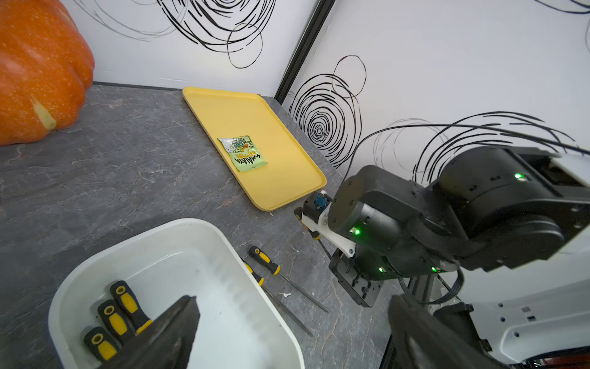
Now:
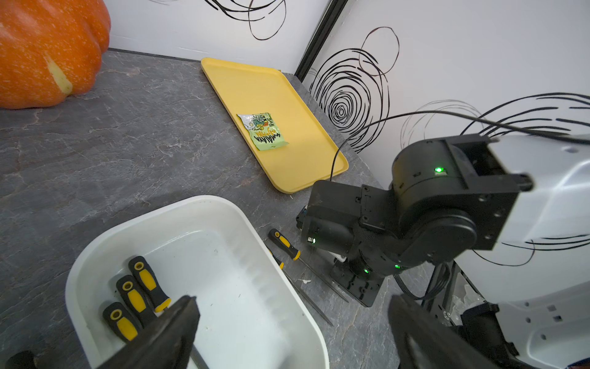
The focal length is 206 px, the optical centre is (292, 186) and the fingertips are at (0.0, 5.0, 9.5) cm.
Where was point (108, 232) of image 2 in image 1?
[90, 258]
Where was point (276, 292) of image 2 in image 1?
[255, 308]
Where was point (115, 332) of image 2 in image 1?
[95, 356]
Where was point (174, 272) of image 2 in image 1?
[155, 294]
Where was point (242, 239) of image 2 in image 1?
[222, 258]
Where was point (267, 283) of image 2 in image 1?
[247, 299]
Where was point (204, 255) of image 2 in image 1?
[185, 276]
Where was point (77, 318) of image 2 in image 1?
[59, 342]
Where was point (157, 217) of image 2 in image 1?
[138, 242]
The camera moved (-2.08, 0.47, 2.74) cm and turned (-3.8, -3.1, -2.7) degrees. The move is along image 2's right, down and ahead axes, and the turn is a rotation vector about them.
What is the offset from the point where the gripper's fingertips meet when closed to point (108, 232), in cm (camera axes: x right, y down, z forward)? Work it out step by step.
Match in image 1: (90, 258)
Lens distortion: small
Corrected for the turn = (90, 258) rotated by (3.8, 3.1, 2.7) degrees = (112, 231)
Shift in x = 112 - 108 = 4 px, too small to triangulate
Estimated depth ≈ 18.7 cm
Right of the camera ≈ -16.8 cm
Down from the camera ≈ 3.8 cm
From the fingertips = (right, down, depth) - fingertips = (-16.8, 3.8, 18.7) - (0.0, 5.0, 9.5) = (-16.8, -1.2, 9.2) cm
Between the fingers? no
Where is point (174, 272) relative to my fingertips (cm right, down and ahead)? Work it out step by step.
Match in image 1: (155, 294)
Lens distortion: small
Corrected for the turn = (155, 294) rotated by (3.8, 3.1, 2.7) degrees = (170, 268)
Shift in x = 170 - 174 = -4 px, too small to triangulate
Estimated depth ≈ 24.8 cm
Right of the camera ≈ -14.3 cm
Down from the camera ≈ 9.7 cm
From the fingertips = (right, down, depth) - fingertips = (-14.3, 9.7, 24.8) - (0.0, 5.0, 9.5) = (-14.3, 4.7, 15.3) cm
Between the fingers? no
